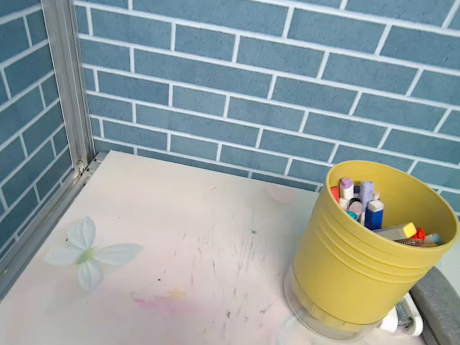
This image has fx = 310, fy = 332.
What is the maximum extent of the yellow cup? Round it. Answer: 17 cm.
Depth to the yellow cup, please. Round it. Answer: 27 cm.
